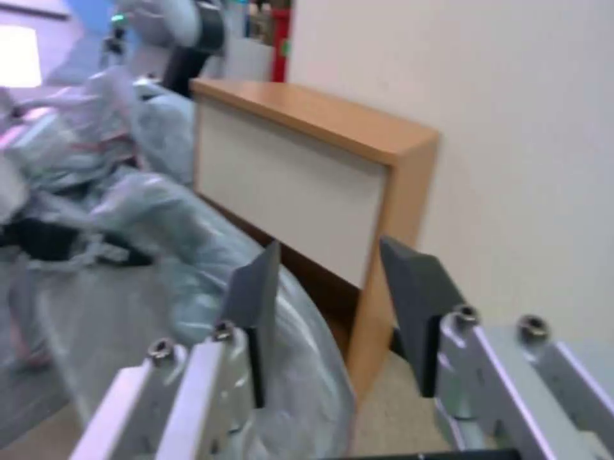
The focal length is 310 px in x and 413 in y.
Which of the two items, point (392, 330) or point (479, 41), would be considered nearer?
point (479, 41)

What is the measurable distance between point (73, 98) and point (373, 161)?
38.86 inches

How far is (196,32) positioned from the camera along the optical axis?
1.39m

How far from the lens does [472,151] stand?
658 millimetres

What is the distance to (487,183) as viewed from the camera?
0.66 meters

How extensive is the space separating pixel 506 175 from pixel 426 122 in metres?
0.18

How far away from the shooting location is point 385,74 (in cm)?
71.6

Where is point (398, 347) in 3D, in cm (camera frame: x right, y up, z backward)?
(24.5, -23.7, -84.2)

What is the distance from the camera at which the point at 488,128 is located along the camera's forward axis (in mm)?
632

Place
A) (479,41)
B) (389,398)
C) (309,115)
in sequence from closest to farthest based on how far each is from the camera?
1. (309,115)
2. (479,41)
3. (389,398)

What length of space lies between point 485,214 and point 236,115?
21.26 inches

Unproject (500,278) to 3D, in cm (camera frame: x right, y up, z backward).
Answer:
(42.6, -7.9, -68.5)

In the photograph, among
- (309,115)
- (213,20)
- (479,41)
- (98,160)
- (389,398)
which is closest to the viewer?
(309,115)

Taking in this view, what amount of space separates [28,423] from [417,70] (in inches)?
35.29

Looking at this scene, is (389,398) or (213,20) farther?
(213,20)

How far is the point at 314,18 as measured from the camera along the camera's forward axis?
780 millimetres

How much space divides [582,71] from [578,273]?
28.7cm

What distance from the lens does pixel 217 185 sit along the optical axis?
608 millimetres

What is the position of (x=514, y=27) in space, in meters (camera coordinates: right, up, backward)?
(0.384, 0.284, -0.574)

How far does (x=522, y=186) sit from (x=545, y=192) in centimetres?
4.0

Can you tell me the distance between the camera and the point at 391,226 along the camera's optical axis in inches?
18.83

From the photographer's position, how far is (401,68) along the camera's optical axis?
2.280ft

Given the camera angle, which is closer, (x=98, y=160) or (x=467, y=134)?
(x=467, y=134)
